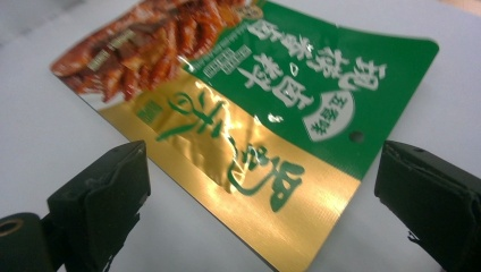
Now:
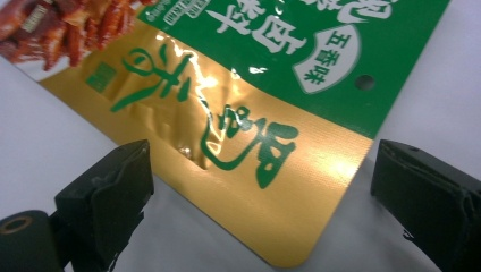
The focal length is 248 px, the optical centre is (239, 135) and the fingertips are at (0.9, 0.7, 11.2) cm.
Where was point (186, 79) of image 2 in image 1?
[218, 121]
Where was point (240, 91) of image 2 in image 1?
[260, 134]
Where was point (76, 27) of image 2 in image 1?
[132, 70]
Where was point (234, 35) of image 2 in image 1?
[258, 90]
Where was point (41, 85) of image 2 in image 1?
[99, 114]
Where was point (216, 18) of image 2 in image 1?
[244, 75]
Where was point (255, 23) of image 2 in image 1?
[275, 81]
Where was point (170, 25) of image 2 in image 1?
[208, 77]
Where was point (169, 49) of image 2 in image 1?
[206, 95]
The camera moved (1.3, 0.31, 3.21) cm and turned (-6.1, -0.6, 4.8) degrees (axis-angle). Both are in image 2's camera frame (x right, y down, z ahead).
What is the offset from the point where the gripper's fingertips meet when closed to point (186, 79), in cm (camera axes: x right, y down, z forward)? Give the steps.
In image 1: (218, 121)
Lens distortion: small
Without the rotation = (218, 121) rotated by (6.1, 0.6, -4.8) degrees = (218, 96)
Shift in x = 218 - 186 = 32 px
Pixels from centre = 218 - 239 = -21 px
Depth = (focal length × move right - pixels from centre × move ahead) / shift = (248 × 1.3 - (-21) × 3.21) / 32 = (322.4 - (-67.41)) / 32 = 389.81 / 32 = 12.2 cm
Right of the camera = (x - centre x) × depth / focal length = (186 - 239) × 12.2 / 248 = -2.6 cm
Down from the camera = (y - centre y) × depth / focal length = (79 - 135) × 12.2 / 248 = -2.8 cm
From the fingertips = (right, down, depth) - fingertips = (-2.6, -2.8, 12.2) - (0.9, 0.7, 11.2) = (-3.5, -3.5, 1.0) cm
Is that point where the fingertips would close? no
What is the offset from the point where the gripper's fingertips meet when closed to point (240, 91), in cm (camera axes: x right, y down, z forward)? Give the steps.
In image 1: (260, 134)
Lens distortion: small
Without the rotation = (260, 134) rotated by (6.1, 0.6, -4.8) degrees = (261, 106)
Shift in x = 261 - 240 = 21 px
Pixels from centre = 261 - 239 = 22 px
Depth = (focal length × move right - pixels from centre × move ahead) / shift = (248 × 1.3 - 22 × 3.21) / 21 = (322.4 - 70.62) / 21 = 251.78 / 21 = 12.0 cm
Right of the camera = (x - centre x) × depth / focal length = (240 - 239) × 12.0 / 248 = 0.0 cm
Down from the camera = (y - centre y) × depth / focal length = (91 - 135) × 12.0 / 248 = -2.1 cm
From the fingertips = (right, down, depth) - fingertips = (0.0, -2.1, 12.0) - (0.9, 0.7, 11.2) = (-0.9, -2.8, 0.8) cm
Is that point where the fingertips would close? no
